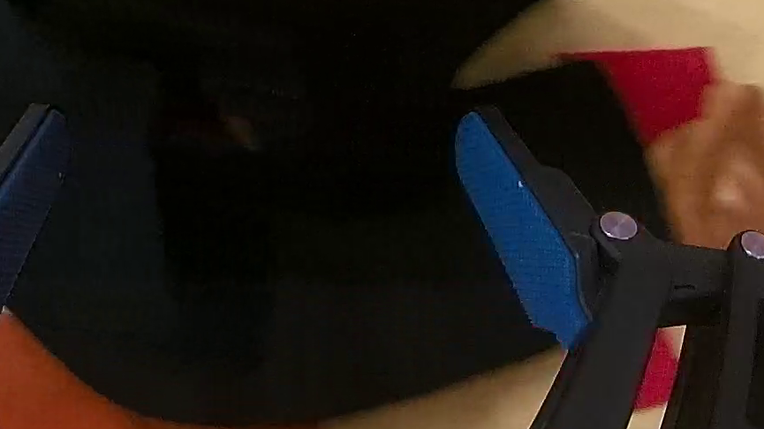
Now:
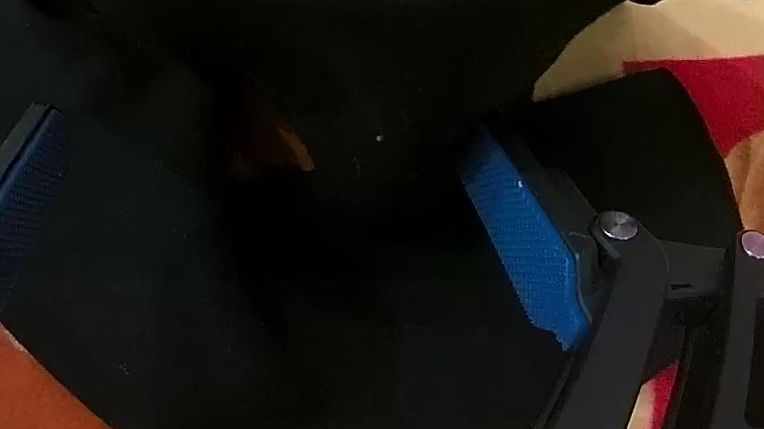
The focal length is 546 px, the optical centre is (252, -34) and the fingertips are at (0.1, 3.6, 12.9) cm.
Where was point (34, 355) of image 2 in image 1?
[33, 332]
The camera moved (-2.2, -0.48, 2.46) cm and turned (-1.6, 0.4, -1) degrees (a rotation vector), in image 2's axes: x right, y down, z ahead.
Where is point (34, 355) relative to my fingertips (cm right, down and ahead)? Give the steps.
Match in image 1: (33, 332)
Lens distortion: too large to triangulate
Estimated depth ≈ 12.7 cm
Right of the camera ≈ -6.7 cm
Down from the camera ≈ 12.0 cm
Offset = (right, down, depth) − fingertips = (-6.7, 12.0, 12.7) − (0.1, 3.6, 12.9) = (-6.8, 8.4, -0.2) cm
If I closed now, would that point be between the fingertips? no
